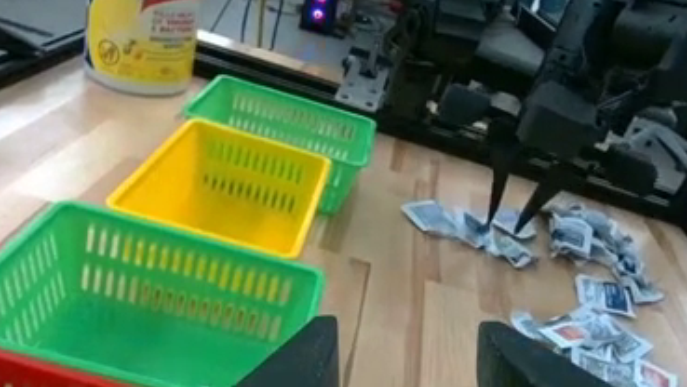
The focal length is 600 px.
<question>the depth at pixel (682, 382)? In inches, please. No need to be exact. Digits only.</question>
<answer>17</answer>
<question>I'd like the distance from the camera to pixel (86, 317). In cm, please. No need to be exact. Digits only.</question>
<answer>34</answer>
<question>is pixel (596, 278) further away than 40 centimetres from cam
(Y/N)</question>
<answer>Y.</answer>
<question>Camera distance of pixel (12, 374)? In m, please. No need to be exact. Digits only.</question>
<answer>0.23</answer>
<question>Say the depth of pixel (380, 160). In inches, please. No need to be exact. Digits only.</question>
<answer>25</answer>
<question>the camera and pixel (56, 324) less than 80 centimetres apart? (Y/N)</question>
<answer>Y.</answer>
